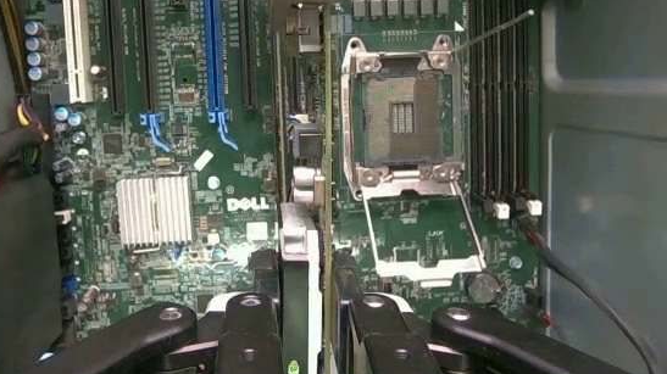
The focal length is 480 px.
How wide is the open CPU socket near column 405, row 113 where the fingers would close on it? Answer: It's about 7.6 cm across.
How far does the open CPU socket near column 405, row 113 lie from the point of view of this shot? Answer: Maybe 30.3 cm.
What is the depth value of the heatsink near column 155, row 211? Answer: Roughly 29.7 cm.
